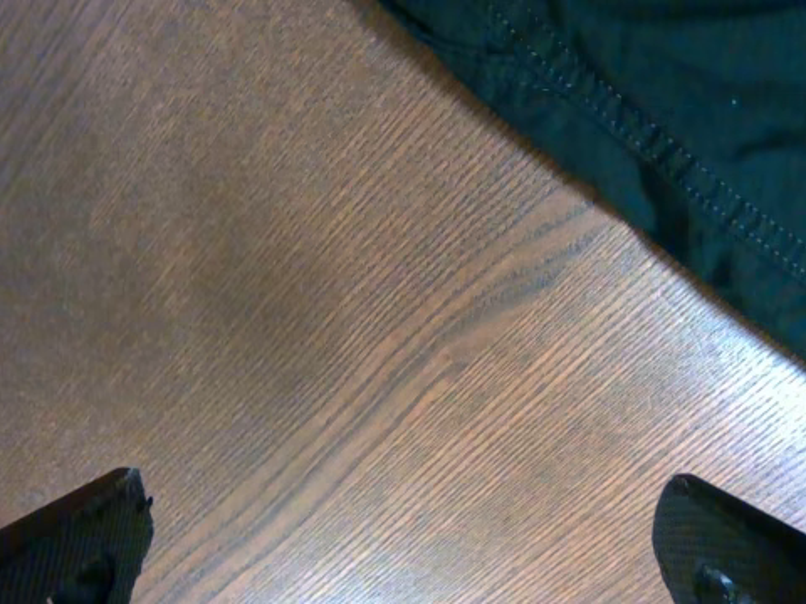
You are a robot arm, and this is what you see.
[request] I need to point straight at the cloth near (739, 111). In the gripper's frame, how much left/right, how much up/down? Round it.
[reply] 4 in to the right; 2 in up.
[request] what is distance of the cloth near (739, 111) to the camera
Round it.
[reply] About 7 in.
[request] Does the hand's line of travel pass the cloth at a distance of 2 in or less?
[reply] No.
